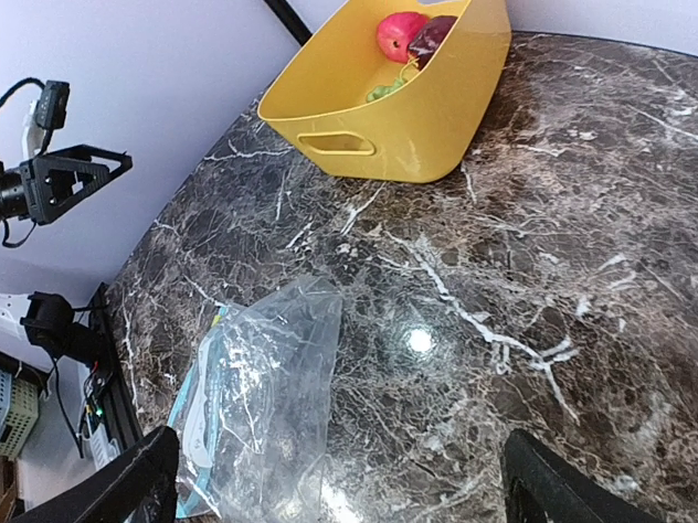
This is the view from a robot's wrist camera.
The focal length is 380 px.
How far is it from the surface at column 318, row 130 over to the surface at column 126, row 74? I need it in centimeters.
~55.0 centimeters
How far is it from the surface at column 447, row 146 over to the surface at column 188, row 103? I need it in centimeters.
~60.9 centimeters
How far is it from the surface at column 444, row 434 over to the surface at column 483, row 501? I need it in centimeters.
~5.4 centimeters
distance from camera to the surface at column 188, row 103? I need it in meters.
~0.689 meters
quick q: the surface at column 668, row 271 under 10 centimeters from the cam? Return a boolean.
False
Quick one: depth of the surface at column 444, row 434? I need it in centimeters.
~23.2 centimeters
